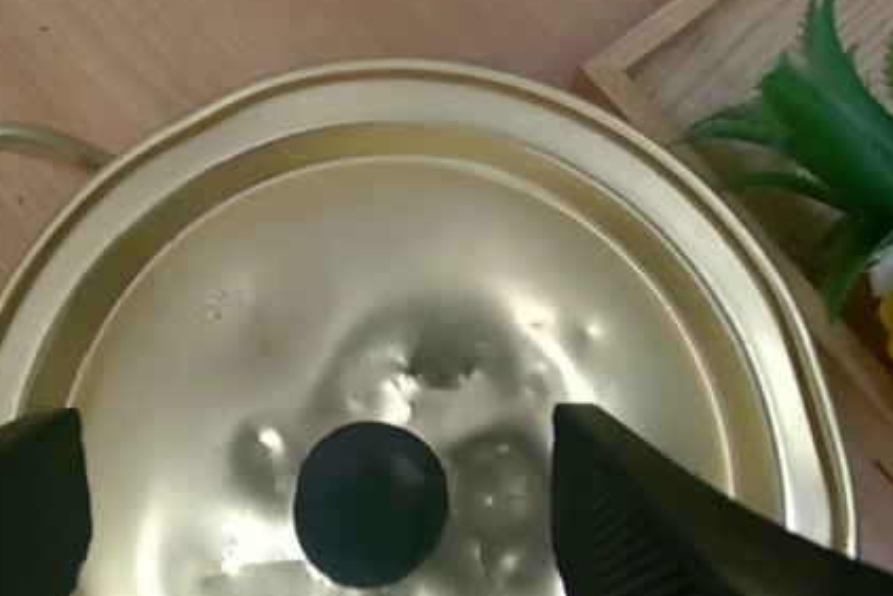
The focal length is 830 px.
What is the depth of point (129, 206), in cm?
16.7
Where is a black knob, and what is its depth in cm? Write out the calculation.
Location: (372, 504)
Endpoints: (371, 421), (371, 588)
Apparent size = 588 - 421 = 167 px
True size ≈ 2.7 cm
Depth = focal length * true size / apparent size = 830 * 2.7 / 167 = 13.4 cm
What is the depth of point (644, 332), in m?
0.16
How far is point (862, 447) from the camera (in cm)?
22.1
